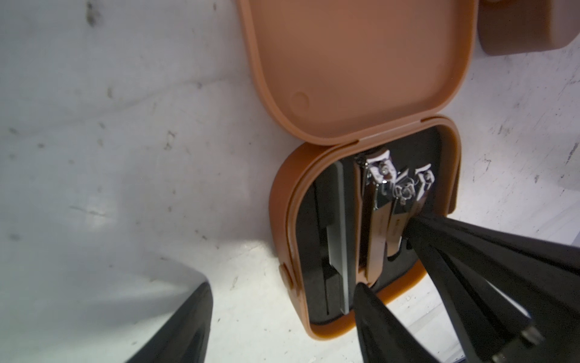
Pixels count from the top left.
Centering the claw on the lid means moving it 1.1 inches right and 3.5 inches up.
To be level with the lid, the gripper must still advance 1.2 inches.
